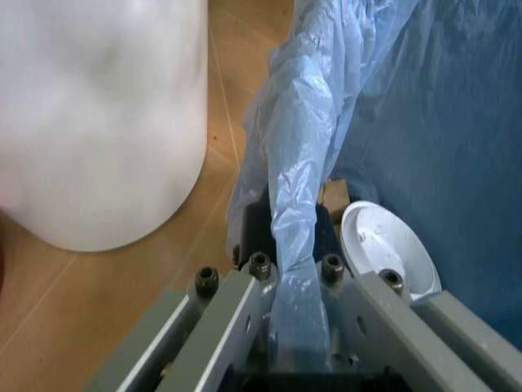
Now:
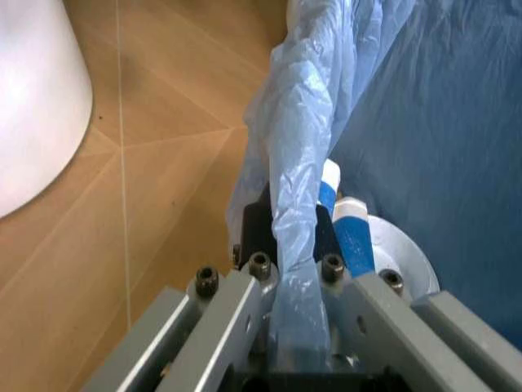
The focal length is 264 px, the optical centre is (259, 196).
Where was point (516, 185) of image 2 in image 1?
out of view
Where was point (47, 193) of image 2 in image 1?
[180, 211]
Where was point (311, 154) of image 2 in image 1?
moved
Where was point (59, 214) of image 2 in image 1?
[193, 231]
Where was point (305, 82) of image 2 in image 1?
moved
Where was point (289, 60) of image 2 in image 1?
moved
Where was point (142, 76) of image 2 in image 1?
[245, 98]
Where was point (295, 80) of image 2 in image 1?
moved
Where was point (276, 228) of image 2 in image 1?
moved
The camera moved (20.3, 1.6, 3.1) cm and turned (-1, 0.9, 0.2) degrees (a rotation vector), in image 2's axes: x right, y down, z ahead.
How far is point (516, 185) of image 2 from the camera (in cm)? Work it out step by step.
Match in image 1: out of view, so can't triangulate
Estimated depth: about 17.9 cm
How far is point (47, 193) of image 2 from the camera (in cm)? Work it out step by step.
Match in image 1: (180, 211)
Lens distortion: small
With the camera's turn undone = (180, 211) rotated by (1, -0.9, -0.2) degrees = (176, 207)
Disparity in x = 176 - 47 = 129 px
Pixels from centre = 176 - 259 = -83 px
Depth = (focal length * move right - pixels from centre * move ahead) / disparity = (264 * 20.3 - (-83) * 3.1) / 129 = (5359.2 - (-257.3)) / 129 = 5616.5 / 129 = 43.5 cm
